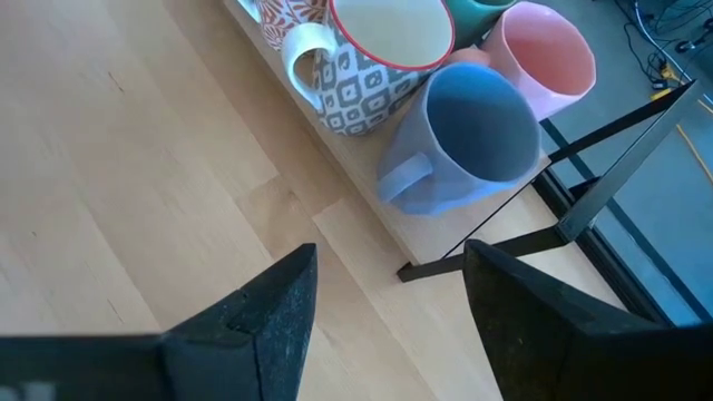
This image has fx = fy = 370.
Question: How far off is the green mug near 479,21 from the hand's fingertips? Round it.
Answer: approximately 25 centimeters

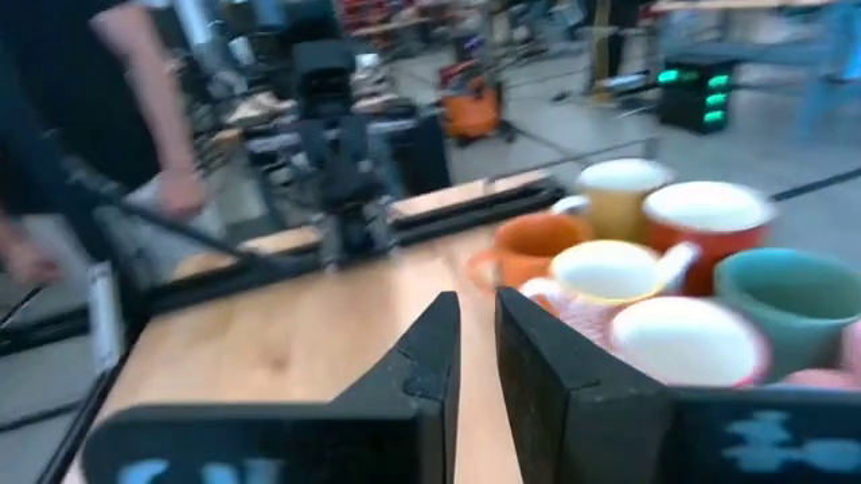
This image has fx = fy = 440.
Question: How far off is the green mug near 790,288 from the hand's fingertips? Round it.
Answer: approximately 36 centimeters

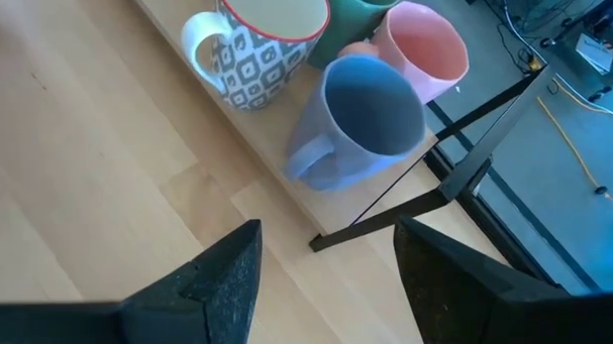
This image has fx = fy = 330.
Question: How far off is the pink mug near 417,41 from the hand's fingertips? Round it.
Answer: approximately 28 centimeters

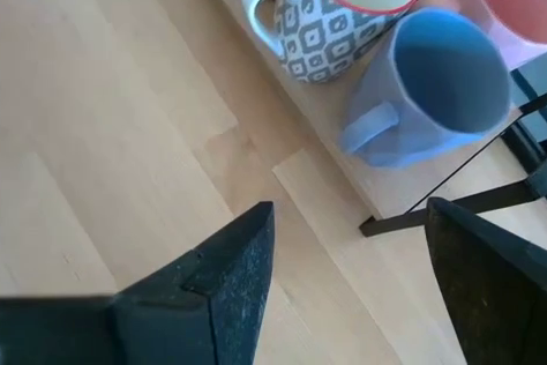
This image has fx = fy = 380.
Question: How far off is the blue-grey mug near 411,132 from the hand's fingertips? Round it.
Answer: approximately 13 centimeters

